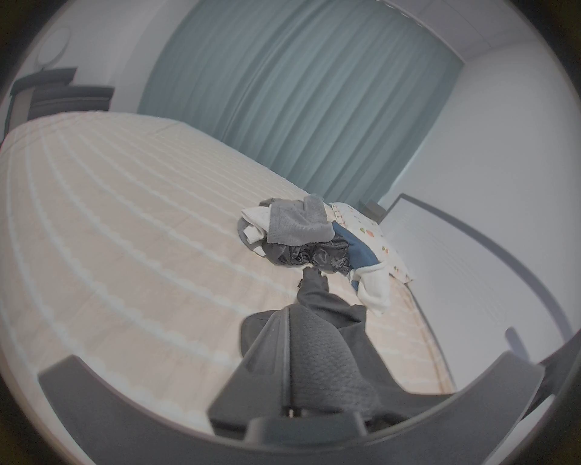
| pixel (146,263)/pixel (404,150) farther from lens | Pixel (404,150) |
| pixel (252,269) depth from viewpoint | 29.3 centimetres |
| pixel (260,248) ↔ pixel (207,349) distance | 21.9 centimetres |
